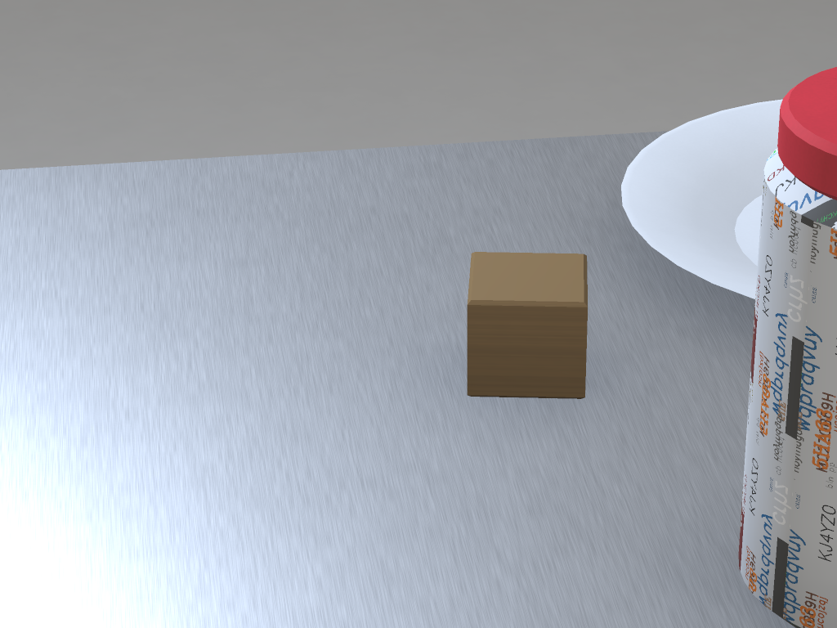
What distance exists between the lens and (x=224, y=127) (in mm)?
3089

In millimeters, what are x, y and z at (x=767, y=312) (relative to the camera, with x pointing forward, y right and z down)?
(636, 92, 0)

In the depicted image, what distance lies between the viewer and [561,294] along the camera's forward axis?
0.772 metres

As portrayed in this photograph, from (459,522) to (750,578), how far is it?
94 millimetres

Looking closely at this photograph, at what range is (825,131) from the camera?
60.7 cm

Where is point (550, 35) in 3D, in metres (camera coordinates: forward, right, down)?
(3.372, 0.186, -0.392)

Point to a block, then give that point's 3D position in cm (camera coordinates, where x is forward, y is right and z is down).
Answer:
(527,325), at (77.1, 3.5, 0.4)

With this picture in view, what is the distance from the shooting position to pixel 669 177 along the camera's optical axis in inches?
35.51

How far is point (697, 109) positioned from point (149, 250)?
230.8 centimetres

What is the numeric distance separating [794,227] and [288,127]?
8.205ft

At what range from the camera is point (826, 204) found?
60.6 centimetres

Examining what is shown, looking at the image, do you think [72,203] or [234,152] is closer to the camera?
[72,203]

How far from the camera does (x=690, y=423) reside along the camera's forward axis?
77.0 centimetres

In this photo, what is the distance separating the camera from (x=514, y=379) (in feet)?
2.560

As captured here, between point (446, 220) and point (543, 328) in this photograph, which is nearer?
point (543, 328)

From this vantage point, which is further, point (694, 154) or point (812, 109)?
point (694, 154)

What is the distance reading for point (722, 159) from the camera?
3.028 feet

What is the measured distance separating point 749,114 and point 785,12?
2.555 meters
